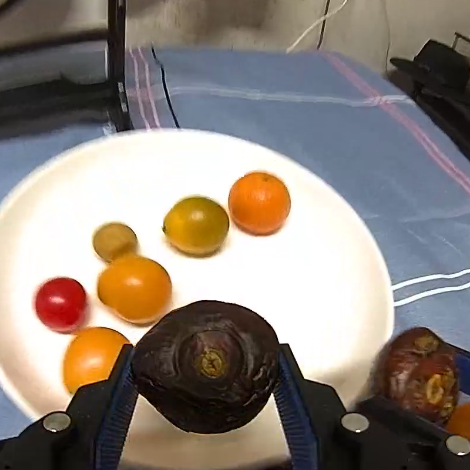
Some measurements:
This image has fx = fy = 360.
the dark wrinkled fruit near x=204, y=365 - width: 1.7 inches
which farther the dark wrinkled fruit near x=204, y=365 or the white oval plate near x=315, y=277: the white oval plate
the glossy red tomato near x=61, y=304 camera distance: 7.0 inches
